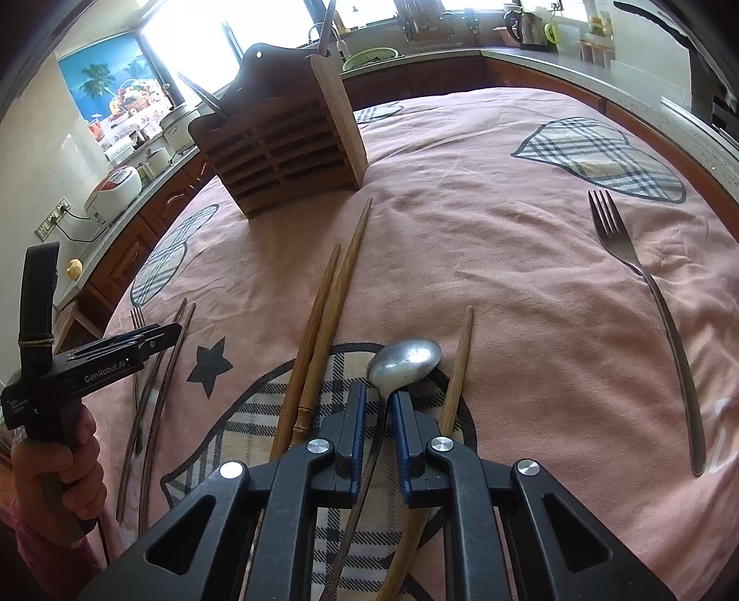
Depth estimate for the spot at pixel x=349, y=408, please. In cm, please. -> 10.0 cm
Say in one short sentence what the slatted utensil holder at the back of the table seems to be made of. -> The slatted holder seems to be made of wood.
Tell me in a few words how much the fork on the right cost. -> Can't tell from the photo.
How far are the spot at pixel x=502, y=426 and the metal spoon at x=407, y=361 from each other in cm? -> 4.8 cm
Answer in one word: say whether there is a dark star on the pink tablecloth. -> Yes
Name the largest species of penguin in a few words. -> The emperor penguin
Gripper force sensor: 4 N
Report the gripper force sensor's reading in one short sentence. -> The gripper force sensor reads 4 N.
